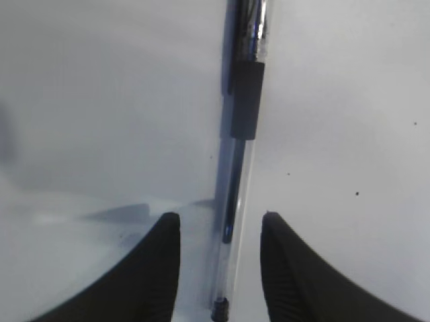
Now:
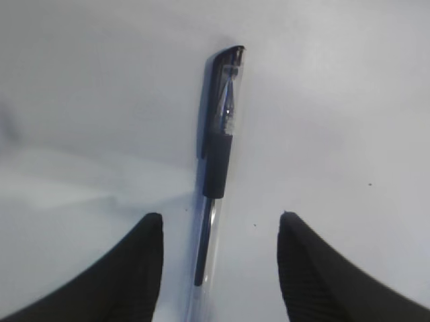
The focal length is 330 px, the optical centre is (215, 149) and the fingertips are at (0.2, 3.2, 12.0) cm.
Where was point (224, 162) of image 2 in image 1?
[256, 96]
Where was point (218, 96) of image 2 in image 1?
[248, 14]
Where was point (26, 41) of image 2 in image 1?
out of view
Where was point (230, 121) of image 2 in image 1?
[262, 46]
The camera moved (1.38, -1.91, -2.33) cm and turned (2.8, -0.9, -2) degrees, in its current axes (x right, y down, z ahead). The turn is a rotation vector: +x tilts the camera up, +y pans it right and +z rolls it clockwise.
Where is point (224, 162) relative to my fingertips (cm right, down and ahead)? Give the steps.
Same point in image 1: (256, 96)
Lens distortion: small
Corrected for the turn = (256, 96) rotated by (-2.8, 0.9, 2) degrees = (263, 114)
Parallax in y = 114 - 162 = -48 px
Pixels from centre = 114 - 149 = -35 px
Depth = (focal length · move down - pixels from centre · move ahead) / parallax = (330 · (-1.91) - (-35) · (-2.33)) / (-48) = (-630.3 - 81.55) / (-48) = -711.85 / (-48) = 14.8 cm
Right of the camera = (x - centre x) · depth / focal length = (224 - 215) · 14.8 / 330 = 0.4 cm
Down from the camera = (y - centre y) · depth / focal length = (162 - 149) · 14.8 / 330 = 0.6 cm
Offset = (right, down, depth) - fingertips = (0.4, 0.6, 14.8) - (0.2, 3.2, 12.0) = (0.2, -2.6, 2.8) cm
Between the fingers? no
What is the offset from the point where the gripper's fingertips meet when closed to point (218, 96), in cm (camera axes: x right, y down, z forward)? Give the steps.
Same point in image 1: (248, 14)
Lens distortion: small
Corrected for the turn = (248, 14) rotated by (-2.8, 0.9, 2) degrees = (257, 34)
Parallax in y = 34 - 96 = -62 px
Pixels from centre = 34 - 149 = -115 px
Depth = (focal length · move down - pixels from centre · move ahead) / parallax = (330 · (-1.91) - (-115) · (-2.33)) / (-62) = (-630.3 - 267.95) / (-62) = -898.25 / (-62) = 14.5 cm
Right of the camera = (x - centre x) · depth / focal length = (218 - 215) · 14.5 / 330 = 0.1 cm
Down from the camera = (y - centre y) · depth / focal length = (96 - 149) · 14.5 / 330 = -2.3 cm
Offset = (right, down, depth) - fingertips = (0.1, -2.3, 14.5) - (0.2, 3.2, 12.0) = (-0.1, -5.5, 2.5) cm
Between the fingers? no
